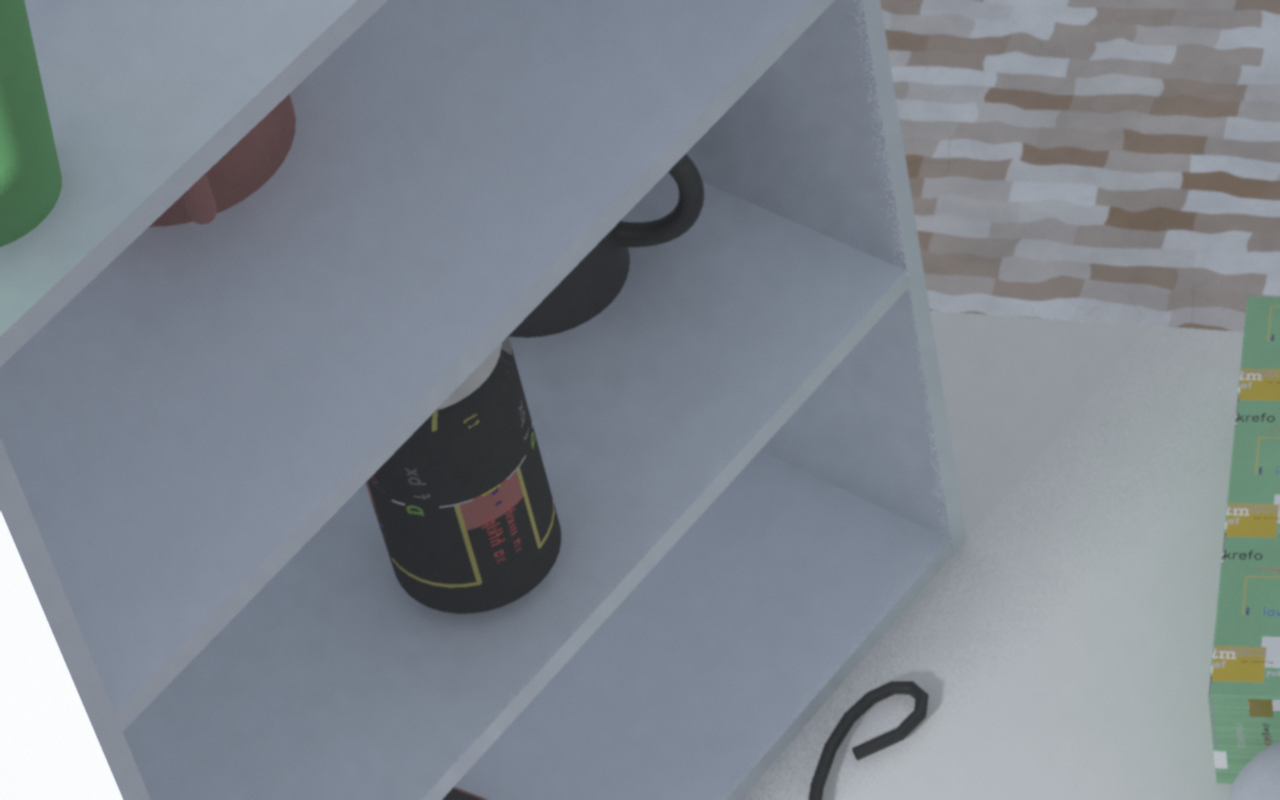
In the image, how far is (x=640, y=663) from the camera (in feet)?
5.58

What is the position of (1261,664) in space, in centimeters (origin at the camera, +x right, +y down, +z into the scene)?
(24.0, 10.2, 158.9)

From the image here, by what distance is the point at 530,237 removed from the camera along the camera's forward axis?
1411mm

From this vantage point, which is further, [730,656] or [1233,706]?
[730,656]

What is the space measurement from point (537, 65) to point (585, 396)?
0.16 metres

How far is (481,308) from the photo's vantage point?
4.566 ft

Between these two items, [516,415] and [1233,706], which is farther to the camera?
[1233,706]

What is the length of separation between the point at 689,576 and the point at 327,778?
29.1 cm

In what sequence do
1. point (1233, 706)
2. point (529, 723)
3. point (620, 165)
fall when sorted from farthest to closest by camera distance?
point (529, 723), point (1233, 706), point (620, 165)

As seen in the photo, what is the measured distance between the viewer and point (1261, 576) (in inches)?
63.69

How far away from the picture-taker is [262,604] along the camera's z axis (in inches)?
60.52

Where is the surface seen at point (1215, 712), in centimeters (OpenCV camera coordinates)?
(22.2, 12.1, 159.0)

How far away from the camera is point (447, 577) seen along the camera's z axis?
149.5 centimetres

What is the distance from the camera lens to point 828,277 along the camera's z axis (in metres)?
1.60

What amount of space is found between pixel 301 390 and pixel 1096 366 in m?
0.51

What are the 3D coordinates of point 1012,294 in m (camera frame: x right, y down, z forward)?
(0.280, -0.079, 3.096)

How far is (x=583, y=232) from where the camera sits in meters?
1.41

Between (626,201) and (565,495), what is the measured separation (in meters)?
0.17

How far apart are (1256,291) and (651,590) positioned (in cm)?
141.6

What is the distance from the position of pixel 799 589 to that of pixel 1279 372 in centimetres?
21.7

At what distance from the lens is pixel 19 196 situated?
1.20 meters

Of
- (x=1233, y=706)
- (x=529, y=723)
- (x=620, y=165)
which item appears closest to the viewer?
(x=620, y=165)

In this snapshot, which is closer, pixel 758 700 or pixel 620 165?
pixel 620 165
